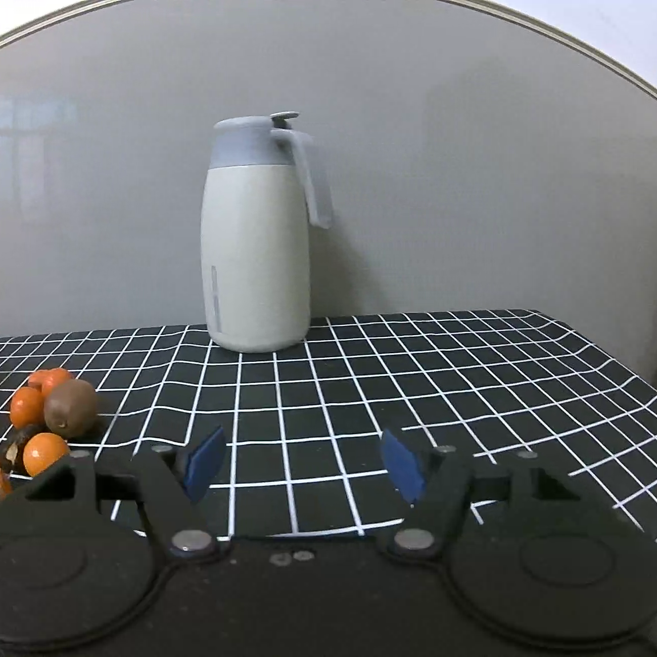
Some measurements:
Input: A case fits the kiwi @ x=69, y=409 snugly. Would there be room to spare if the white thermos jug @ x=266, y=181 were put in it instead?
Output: No.
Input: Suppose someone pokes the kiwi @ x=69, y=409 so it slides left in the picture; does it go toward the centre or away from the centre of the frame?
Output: Away from the centre.
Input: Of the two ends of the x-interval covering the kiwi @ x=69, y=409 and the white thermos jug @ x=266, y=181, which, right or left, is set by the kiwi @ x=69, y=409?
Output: Left.
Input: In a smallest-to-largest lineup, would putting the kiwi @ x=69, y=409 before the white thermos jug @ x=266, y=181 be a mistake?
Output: No.
